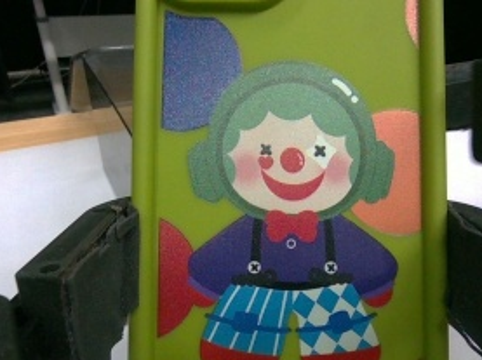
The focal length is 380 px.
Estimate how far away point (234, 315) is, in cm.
8.3
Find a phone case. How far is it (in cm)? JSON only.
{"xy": [287, 320], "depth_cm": 8.3}
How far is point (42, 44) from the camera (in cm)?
140.9
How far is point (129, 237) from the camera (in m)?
0.08
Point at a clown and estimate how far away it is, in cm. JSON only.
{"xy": [293, 159], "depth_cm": 8.5}
